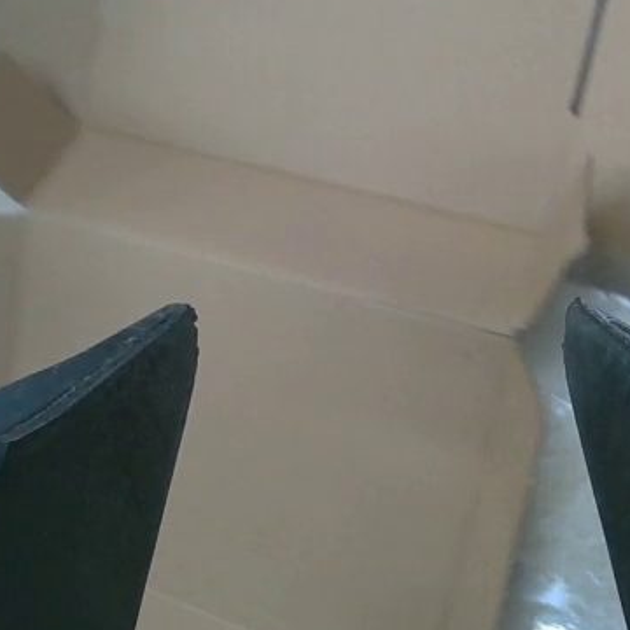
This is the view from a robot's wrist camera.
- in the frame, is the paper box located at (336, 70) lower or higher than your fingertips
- higher
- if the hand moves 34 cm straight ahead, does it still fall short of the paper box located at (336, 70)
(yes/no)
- no
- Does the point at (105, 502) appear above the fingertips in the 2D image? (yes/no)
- no
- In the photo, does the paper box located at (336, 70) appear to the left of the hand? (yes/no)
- yes
